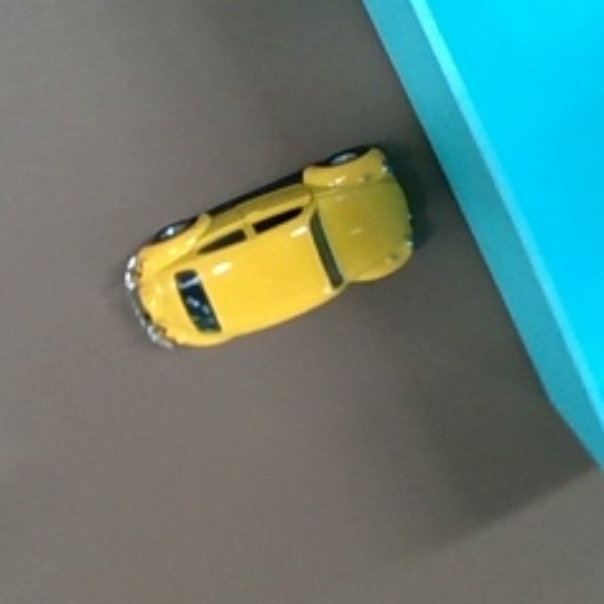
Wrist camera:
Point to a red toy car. I don't see the red toy car anywhere in the frame.
Where in the image do you see the car, and how far from the camera (in centimetres)? (271, 248), 36cm
